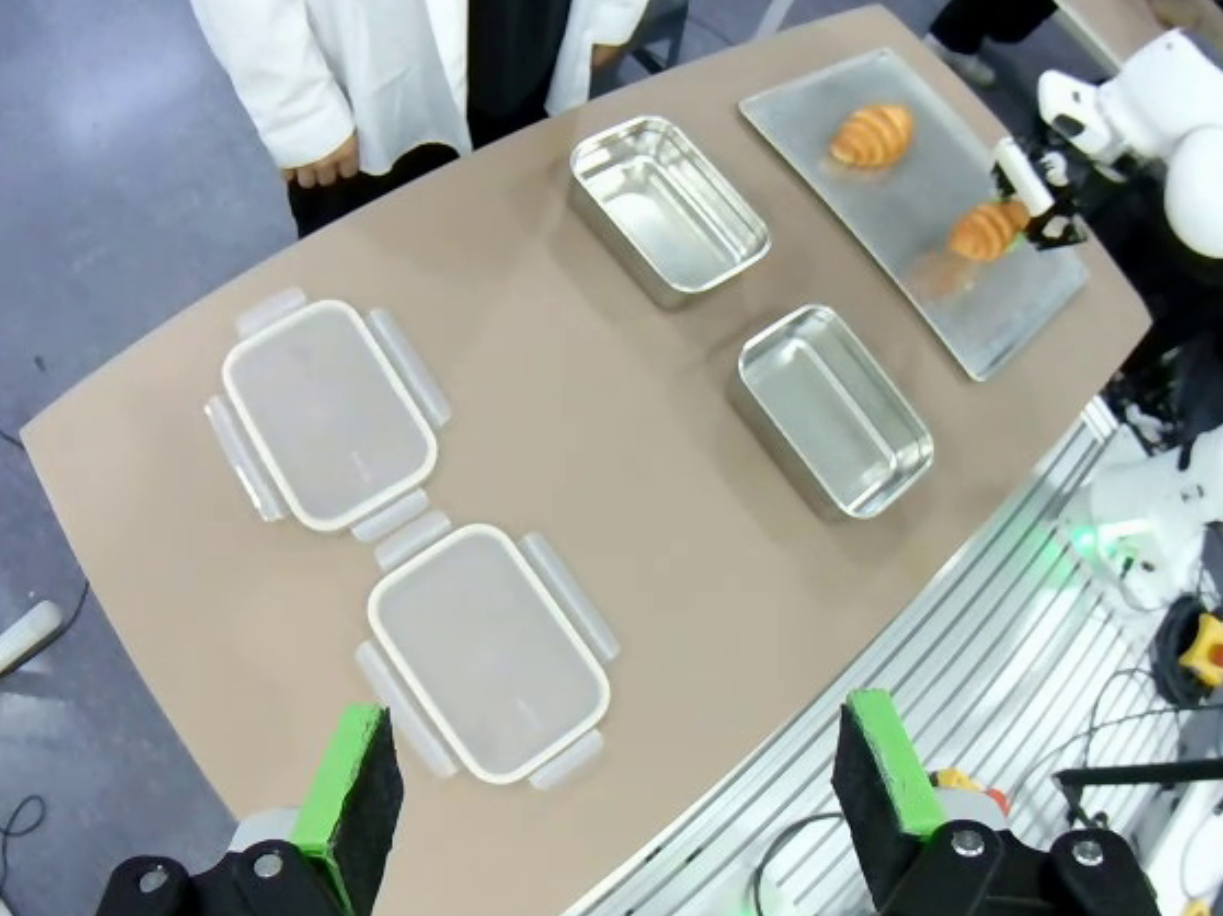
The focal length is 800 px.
Measured across, the container near column 649, row 191 comes to 19 centimetres.
In camera coordinates, the container near column 649, row 191 has a depth of 76 centimetres.
The distance from the camera to the bread near column 873, row 136 is 81 centimetres.
